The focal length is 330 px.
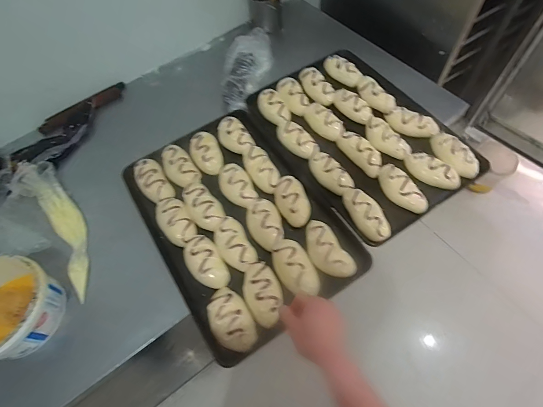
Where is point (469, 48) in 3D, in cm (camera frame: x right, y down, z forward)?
(82.6, -64.8, 136.1)

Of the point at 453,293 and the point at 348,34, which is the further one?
the point at 453,293

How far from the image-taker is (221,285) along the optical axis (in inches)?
29.28

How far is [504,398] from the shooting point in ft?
4.22

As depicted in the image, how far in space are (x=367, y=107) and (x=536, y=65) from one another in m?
1.42

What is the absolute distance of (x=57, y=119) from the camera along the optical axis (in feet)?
3.40

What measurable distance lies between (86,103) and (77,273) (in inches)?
23.10

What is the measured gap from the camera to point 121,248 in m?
0.82

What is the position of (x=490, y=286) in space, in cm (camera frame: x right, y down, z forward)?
(117.8, 44.9, 175.8)

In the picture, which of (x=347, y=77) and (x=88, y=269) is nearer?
(x=88, y=269)

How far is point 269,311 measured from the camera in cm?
67.7

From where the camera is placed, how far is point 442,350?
1.51 m

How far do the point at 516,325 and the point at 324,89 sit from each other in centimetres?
147.3

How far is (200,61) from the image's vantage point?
1.14m

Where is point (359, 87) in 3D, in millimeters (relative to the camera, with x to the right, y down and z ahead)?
(270, -357, 1001)

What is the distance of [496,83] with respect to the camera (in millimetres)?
1424

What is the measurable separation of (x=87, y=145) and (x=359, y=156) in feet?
2.69

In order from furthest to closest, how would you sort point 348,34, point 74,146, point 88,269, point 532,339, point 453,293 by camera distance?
point 453,293
point 532,339
point 348,34
point 74,146
point 88,269

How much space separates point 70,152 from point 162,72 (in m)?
0.41

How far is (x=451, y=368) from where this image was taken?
4.719 feet

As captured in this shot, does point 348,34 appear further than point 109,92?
Yes

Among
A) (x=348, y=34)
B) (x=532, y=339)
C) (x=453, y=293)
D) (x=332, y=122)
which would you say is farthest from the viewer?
(x=453, y=293)

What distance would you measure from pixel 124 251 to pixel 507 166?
1734mm
